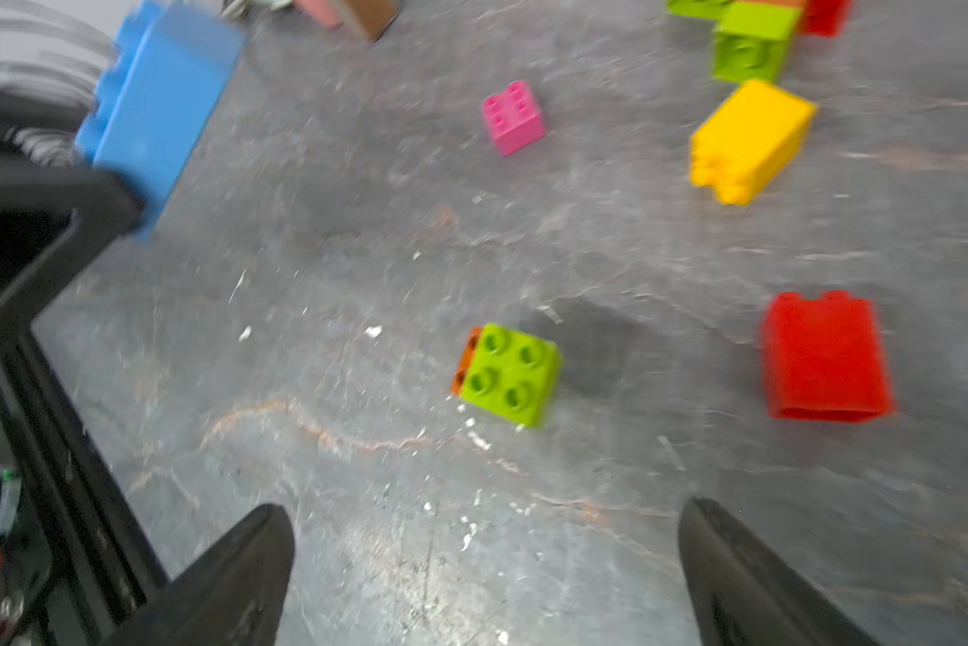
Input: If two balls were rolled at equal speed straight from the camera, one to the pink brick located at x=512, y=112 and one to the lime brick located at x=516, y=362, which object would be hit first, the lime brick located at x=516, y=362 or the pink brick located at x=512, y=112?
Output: The lime brick.
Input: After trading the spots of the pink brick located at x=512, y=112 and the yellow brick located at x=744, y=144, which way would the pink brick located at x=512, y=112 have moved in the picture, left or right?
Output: Right.
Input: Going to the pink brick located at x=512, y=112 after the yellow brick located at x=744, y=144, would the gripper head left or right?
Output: Left.
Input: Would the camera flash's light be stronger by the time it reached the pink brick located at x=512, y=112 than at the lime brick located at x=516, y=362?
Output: No.
